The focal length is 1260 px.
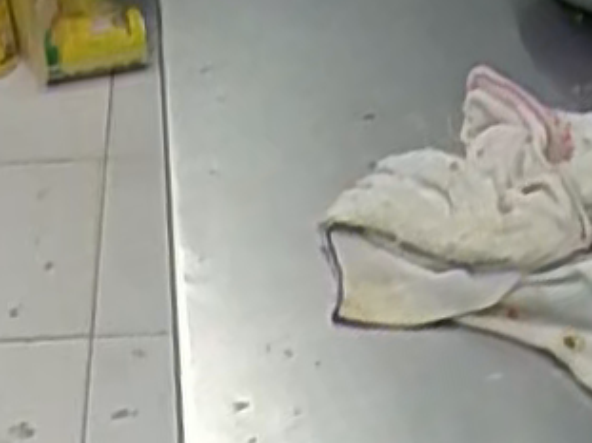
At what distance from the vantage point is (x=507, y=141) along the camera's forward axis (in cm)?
59.6

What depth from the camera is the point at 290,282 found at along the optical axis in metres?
0.565

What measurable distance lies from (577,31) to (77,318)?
1118 millimetres

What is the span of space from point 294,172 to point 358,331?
115 mm

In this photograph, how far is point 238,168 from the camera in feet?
2.070

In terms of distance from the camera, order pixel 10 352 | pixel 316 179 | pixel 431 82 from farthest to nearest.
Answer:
pixel 10 352 → pixel 431 82 → pixel 316 179

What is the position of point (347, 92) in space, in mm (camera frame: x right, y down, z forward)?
(28, -71, 691)

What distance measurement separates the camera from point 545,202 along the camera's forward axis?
1.819ft

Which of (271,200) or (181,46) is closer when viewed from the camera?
(271,200)

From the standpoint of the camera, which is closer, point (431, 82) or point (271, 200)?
point (271, 200)

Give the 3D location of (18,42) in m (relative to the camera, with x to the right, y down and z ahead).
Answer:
(-0.468, -0.301, 2.084)

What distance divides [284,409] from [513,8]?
1.066 ft

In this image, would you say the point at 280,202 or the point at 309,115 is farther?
the point at 309,115

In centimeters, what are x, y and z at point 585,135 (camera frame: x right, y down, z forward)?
(13.7, -4.1, 60.6)

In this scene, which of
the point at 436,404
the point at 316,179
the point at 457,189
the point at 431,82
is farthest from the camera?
the point at 431,82

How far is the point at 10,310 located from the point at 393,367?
1.259 meters

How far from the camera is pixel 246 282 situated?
56.6cm

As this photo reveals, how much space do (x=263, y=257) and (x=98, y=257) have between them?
1.220m

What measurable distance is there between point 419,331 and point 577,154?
0.413ft

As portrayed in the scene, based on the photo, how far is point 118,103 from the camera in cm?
198.4

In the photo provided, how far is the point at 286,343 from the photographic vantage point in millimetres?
535

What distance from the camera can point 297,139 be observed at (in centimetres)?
65.3

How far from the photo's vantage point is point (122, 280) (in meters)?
1.740
